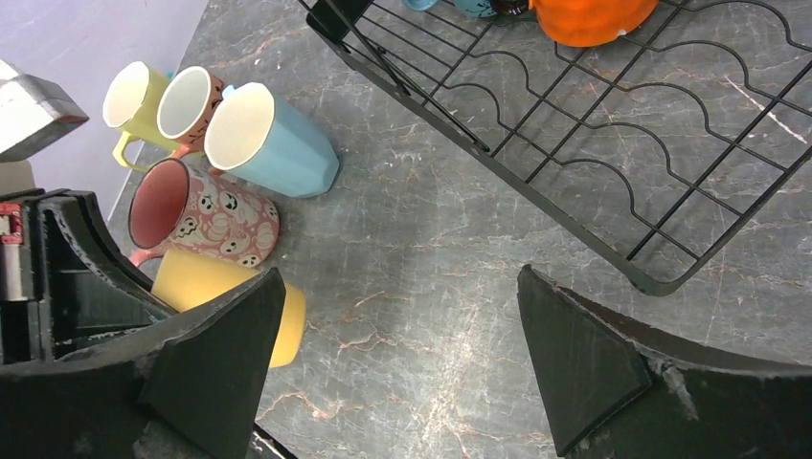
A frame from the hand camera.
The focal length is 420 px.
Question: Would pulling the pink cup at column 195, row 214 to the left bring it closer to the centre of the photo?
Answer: no

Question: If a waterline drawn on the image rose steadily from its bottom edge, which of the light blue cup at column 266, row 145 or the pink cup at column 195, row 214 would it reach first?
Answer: the pink cup

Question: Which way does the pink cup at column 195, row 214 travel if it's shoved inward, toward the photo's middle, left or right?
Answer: right

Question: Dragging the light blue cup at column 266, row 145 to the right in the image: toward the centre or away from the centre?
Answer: toward the centre

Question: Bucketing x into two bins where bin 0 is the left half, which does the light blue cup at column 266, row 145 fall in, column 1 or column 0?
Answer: column 0

